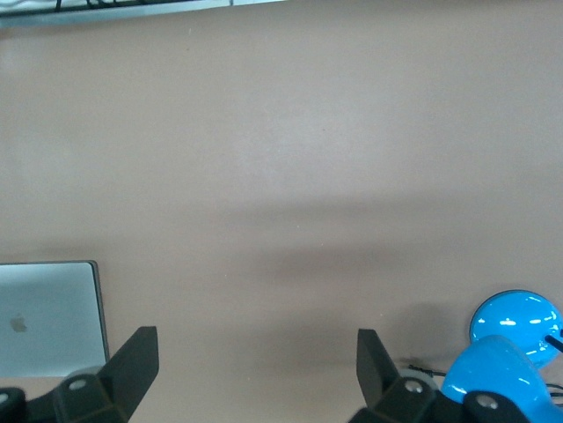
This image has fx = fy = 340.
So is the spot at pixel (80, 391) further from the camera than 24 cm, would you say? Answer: No.
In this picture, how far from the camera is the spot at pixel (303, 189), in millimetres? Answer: Estimated at 549 mm.
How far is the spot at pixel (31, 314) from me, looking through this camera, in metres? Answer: The camera is 0.598 m from the spot at pixel (31, 314).
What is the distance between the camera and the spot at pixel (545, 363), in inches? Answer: The camera is 21.4 in from the spot at pixel (545, 363).
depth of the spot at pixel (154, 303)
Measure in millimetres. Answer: About 592 mm.
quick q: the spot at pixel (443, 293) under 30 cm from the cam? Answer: No.
